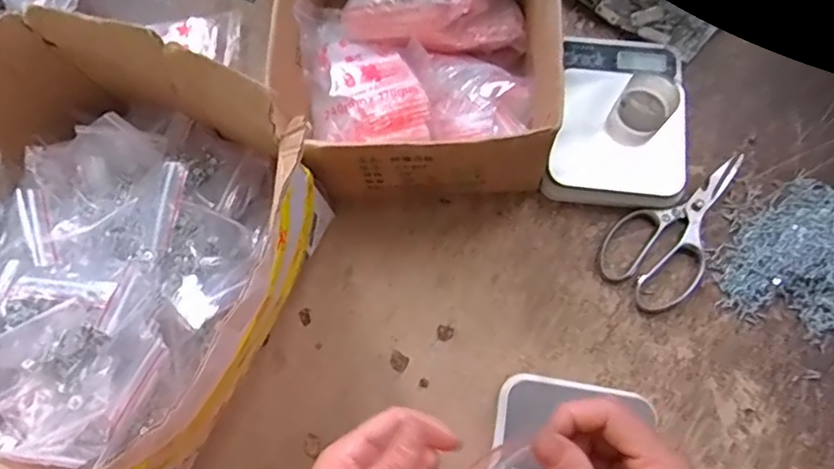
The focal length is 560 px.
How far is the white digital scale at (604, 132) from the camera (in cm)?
61.4
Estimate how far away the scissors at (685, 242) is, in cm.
58.1
